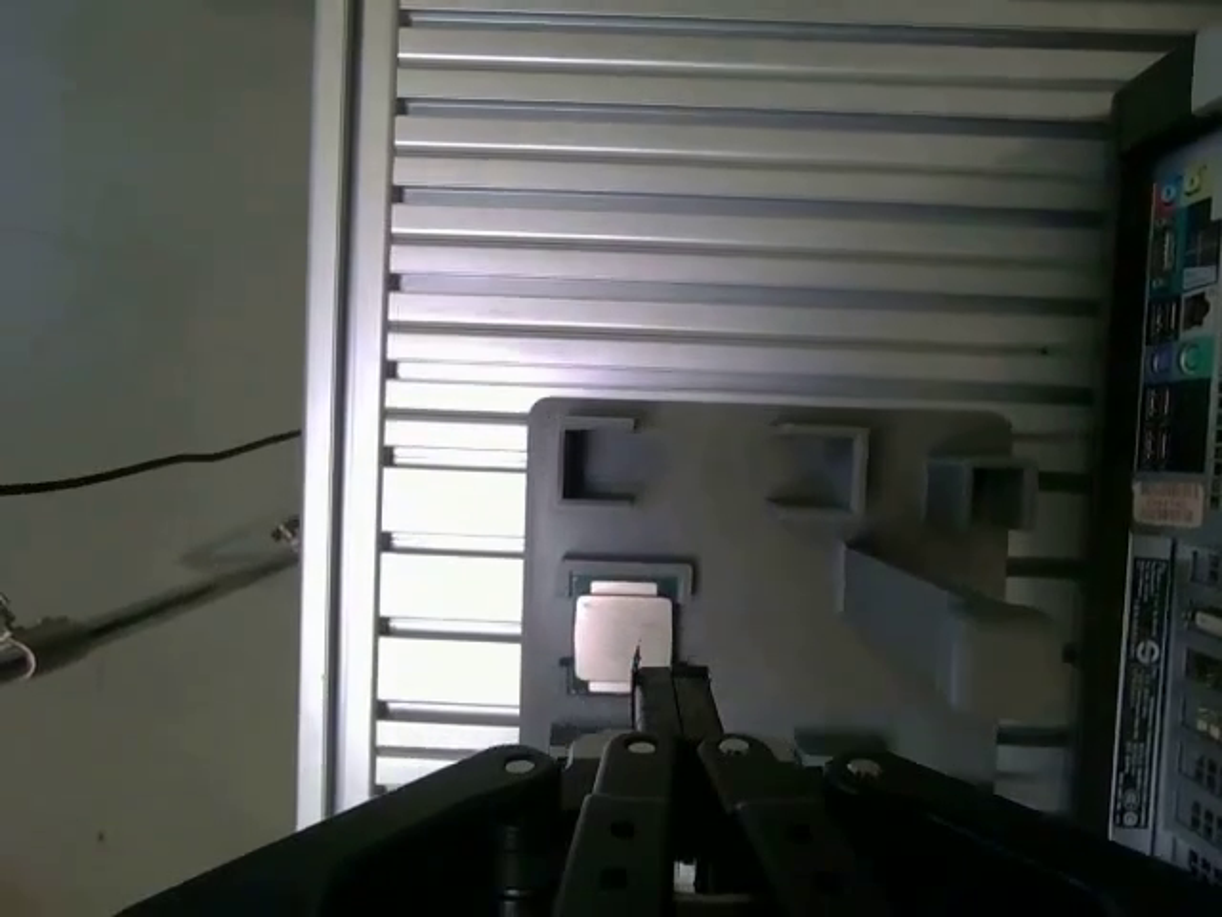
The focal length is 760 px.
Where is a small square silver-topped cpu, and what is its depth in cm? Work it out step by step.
Position in the image: (621, 621)
Edges: (622, 583), (622, 692)
Apparent size = 692 - 583 = 109 px
True size ≈ 4.9 cm
Distance from the camera = focal length * true size / apparent size = 760 * 4.9 / 109 = 34.2 cm
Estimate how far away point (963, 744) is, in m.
0.343
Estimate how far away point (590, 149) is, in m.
0.340
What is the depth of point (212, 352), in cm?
118.5
